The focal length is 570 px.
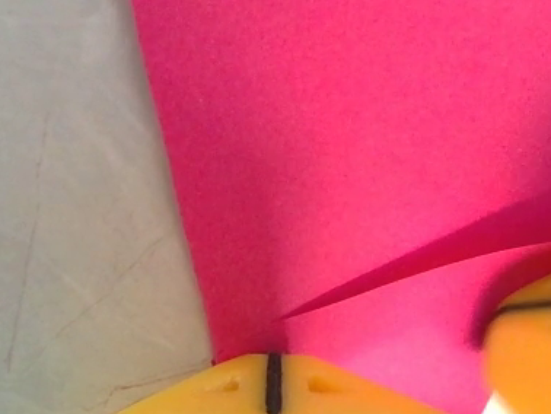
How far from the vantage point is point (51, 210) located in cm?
6.8

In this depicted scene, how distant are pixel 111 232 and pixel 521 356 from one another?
74 millimetres

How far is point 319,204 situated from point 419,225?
0.02 m

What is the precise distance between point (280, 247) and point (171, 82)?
0.03 meters

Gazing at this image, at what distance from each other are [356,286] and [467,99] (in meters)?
0.03

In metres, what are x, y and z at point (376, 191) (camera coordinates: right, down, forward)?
(0.015, -0.002, 0.086)

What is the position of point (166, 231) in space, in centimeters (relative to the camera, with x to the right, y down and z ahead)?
(-1.4, 0.3, 7.5)

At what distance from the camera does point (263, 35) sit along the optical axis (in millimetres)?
68

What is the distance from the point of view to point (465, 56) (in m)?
0.08

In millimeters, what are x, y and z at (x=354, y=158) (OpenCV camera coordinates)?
(11, -7, 82)

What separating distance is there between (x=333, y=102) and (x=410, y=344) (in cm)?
5.1

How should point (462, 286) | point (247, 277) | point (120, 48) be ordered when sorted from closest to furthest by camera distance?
point (120, 48)
point (247, 277)
point (462, 286)

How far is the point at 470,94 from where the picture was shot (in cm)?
8.5

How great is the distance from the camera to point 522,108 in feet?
0.30

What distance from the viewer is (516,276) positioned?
0.359ft

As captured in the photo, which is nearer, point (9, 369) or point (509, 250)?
point (9, 369)

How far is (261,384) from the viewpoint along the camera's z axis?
0.08m

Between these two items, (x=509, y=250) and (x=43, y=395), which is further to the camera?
(x=509, y=250)

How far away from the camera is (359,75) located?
76 mm

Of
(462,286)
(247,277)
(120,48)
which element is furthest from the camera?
(462,286)

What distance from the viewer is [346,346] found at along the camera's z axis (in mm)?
98

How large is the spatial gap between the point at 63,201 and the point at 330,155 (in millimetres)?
36

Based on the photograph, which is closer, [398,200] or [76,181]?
[76,181]
